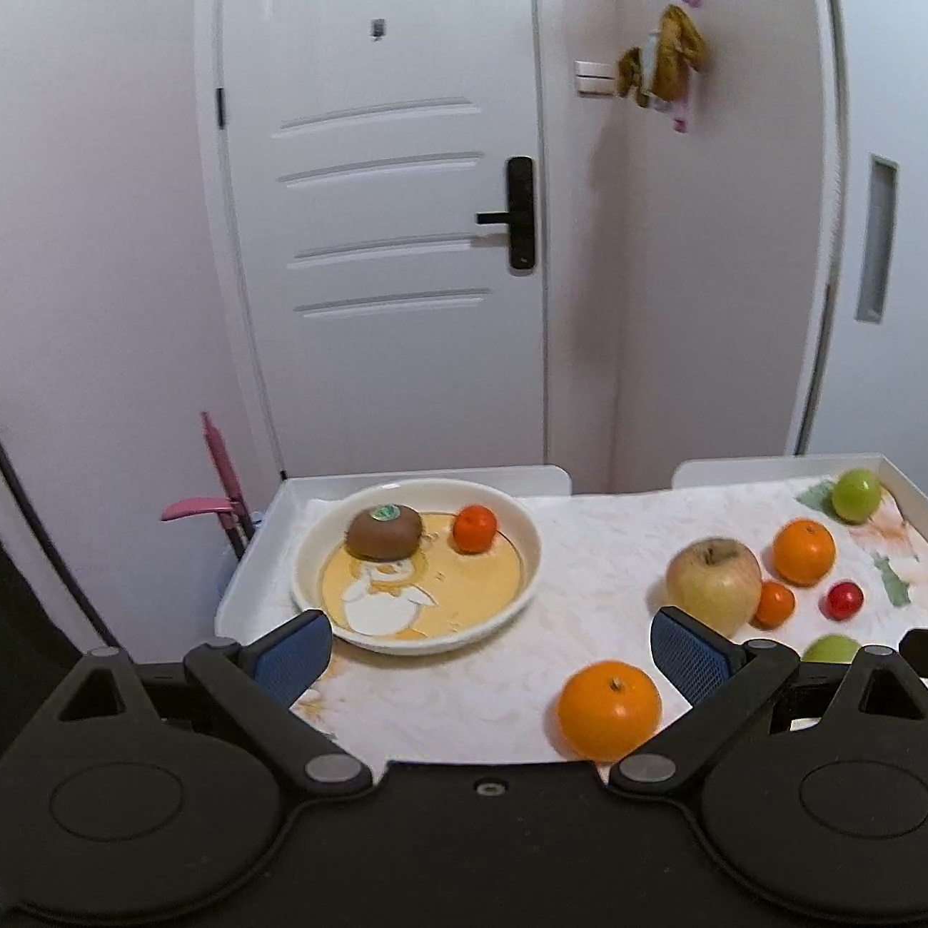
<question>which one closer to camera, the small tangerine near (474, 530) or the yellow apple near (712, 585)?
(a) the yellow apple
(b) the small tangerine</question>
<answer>a</answer>
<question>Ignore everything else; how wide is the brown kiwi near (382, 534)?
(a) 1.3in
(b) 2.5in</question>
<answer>b</answer>
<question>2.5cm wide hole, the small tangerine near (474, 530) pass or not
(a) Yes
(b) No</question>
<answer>b</answer>
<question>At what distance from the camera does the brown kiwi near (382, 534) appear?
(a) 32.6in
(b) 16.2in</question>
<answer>b</answer>
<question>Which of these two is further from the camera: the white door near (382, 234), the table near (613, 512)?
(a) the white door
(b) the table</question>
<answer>a</answer>
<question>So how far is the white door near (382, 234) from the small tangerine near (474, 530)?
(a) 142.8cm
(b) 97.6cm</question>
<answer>b</answer>
